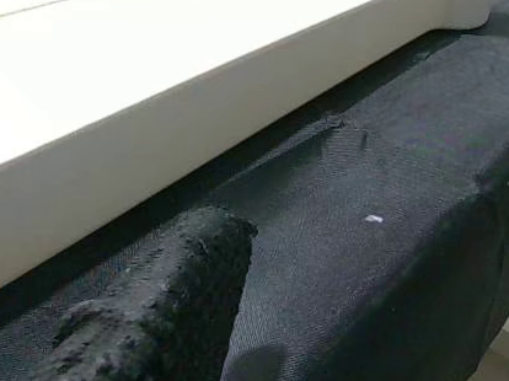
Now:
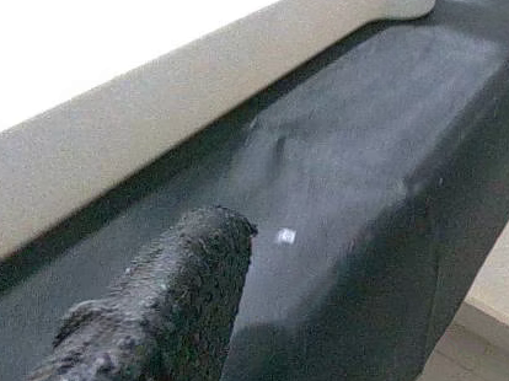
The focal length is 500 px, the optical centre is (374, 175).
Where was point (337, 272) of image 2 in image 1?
[420, 251]
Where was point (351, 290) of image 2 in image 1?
[430, 269]
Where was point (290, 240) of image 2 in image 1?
[378, 221]
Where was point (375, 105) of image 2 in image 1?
[446, 112]
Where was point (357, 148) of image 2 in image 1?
[432, 148]
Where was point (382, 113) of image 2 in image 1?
[454, 120]
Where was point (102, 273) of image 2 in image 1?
hidden
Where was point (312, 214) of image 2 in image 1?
[395, 202]
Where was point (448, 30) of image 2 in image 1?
out of view
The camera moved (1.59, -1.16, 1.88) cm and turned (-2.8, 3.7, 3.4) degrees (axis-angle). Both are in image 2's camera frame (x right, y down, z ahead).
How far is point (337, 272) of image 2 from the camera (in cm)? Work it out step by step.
Same point in image 1: (420, 251)
Lens distortion: small
Corrected for the turn = (420, 251) rotated by (2.8, -3.7, -3.4) degrees = (391, 224)
Disparity in x = 391 − 337 = 54 px
Pixels from centre = 391 − 374 = 17 px
Depth = (focal length × move right − pixels from centre × move ahead) / disparity = (500 × 1.59 − 17 × 1.88) / 54 = (795 − 31.96) / 54 = 763.04 / 54 = 14.1 cm
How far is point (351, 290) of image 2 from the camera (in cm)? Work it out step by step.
Same point in image 1: (430, 269)
Lens distortion: small
Corrected for the turn = (430, 269) rotated by (2.8, -3.7, -3.4) degrees = (402, 241)
Disparity in x = 402 − 351 = 51 px
Pixels from centre = 402 − 374 = 28 px
Depth = (focal length × move right − pixels from centre × move ahead) / disparity = (500 × 1.59 − 28 × 1.88) / 51 = (795 − 52.64) / 51 = 742.36 / 51 = 14.6 cm
